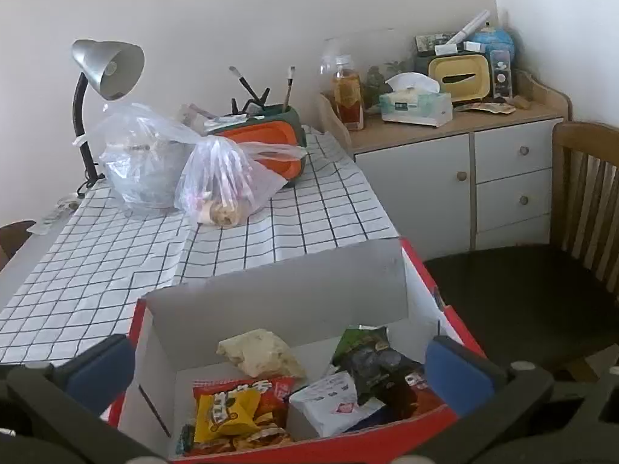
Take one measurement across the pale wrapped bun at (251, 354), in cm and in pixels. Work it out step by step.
Actual span ≈ 7.4 cm
Opposite edges: (217, 354), (292, 354)
Apparent span = 292 − 217 = 75 px
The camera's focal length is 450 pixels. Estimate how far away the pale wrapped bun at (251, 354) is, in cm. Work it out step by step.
Distance from the camera = focal length × actual span / apparent span = 450 × 7.4 / 75 = 44.4 cm
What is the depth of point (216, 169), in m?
0.77
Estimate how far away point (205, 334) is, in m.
0.46
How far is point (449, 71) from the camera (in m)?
1.04
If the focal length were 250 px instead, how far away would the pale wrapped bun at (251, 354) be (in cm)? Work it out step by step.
Distance from the camera = focal length × actual span / apparent span = 250 × 7.4 / 75 = 24.7 cm
